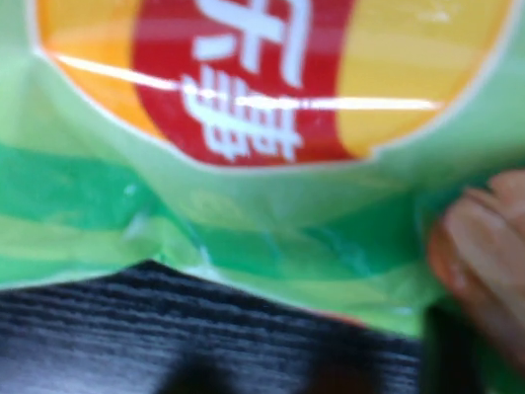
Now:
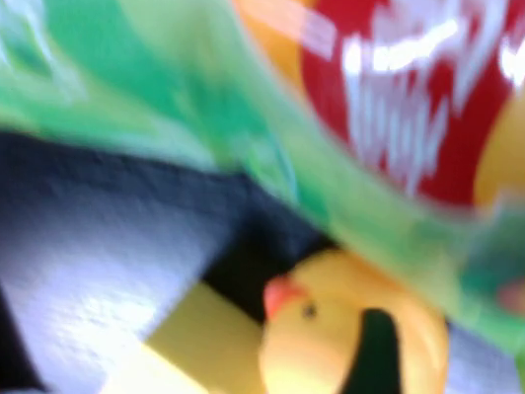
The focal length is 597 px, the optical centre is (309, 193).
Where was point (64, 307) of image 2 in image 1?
out of view
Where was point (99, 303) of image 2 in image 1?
out of view
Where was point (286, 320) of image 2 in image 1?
out of view
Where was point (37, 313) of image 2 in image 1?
out of view
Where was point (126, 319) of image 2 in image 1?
out of view
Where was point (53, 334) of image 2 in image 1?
out of view
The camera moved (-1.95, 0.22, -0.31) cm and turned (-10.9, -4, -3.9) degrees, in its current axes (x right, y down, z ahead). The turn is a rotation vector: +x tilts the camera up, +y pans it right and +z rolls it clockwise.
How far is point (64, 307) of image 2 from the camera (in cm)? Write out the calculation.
Match in image 1: out of view, so can't triangulate
Estimated depth ≈ 19.7 cm
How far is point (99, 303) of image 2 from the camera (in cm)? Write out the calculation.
Match in image 1: out of view, so can't triangulate
Estimated depth ≈ 19.4 cm
